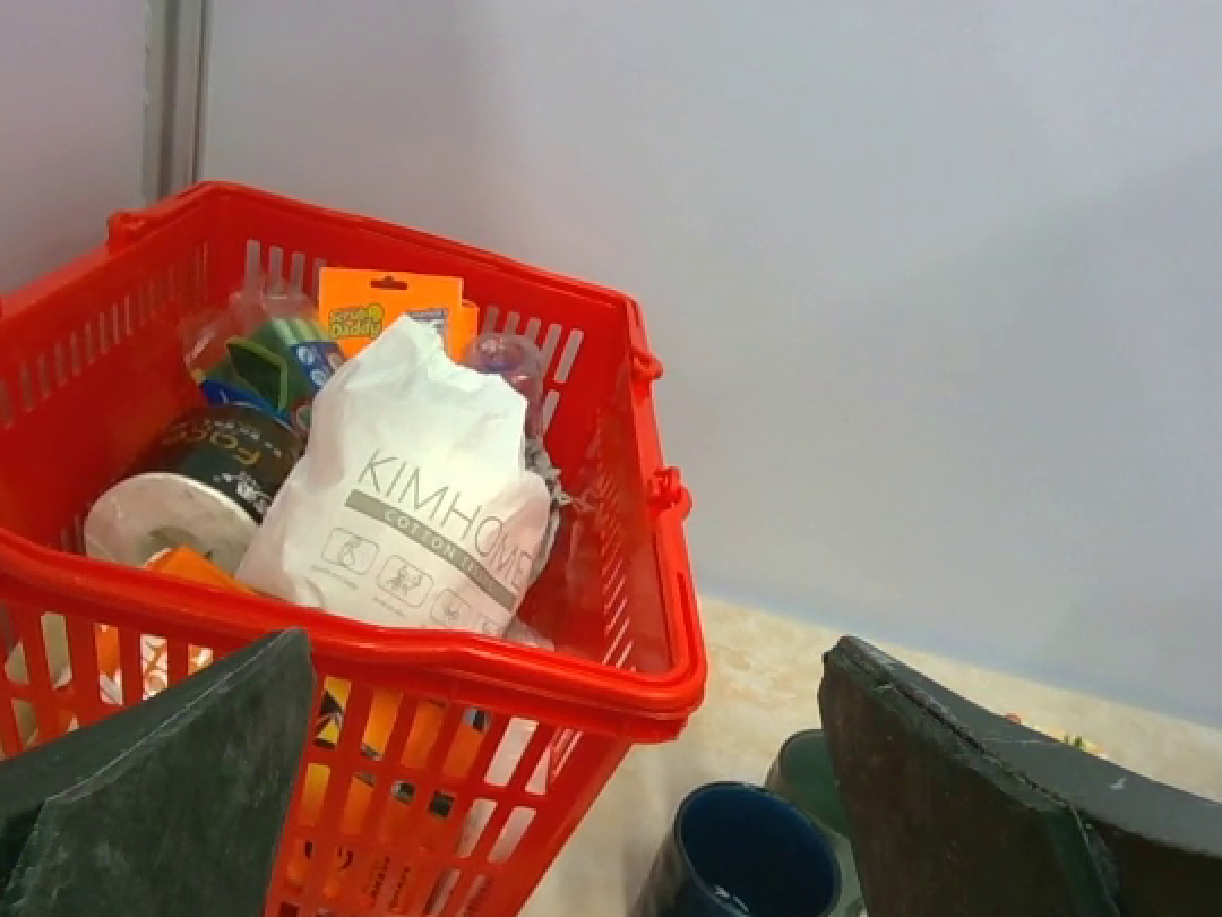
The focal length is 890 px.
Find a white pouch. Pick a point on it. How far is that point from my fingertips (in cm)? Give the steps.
Where the fingertips would meet: pixel (560, 658), depth ≈ 14.9 cm
White pouch: pixel (410, 519), depth ≈ 39.1 cm
Ahead = object depth − fingertip depth = 39.1 − 14.9 = 24.2 cm
Right of the fingertips ≈ -6.5 cm
Down from the fingertips ≈ -3.0 cm
Distance = √(ahead² + right² + down²) = √(24.2² + (-6.5)² + (-3.0)²) = 25.2 cm
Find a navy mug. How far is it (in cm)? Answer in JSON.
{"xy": [766, 850], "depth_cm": 48.7}
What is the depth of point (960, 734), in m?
0.099
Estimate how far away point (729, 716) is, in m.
0.665
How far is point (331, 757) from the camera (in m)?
0.315
